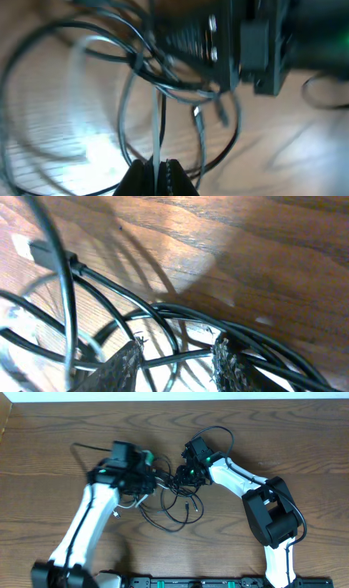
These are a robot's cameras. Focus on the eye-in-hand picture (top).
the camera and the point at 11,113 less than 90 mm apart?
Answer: No.
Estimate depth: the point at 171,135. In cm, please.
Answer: 25.8 cm.
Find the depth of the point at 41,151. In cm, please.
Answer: 19.7 cm.
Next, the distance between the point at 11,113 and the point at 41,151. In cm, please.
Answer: 4.1 cm.
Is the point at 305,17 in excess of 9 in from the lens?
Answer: No.
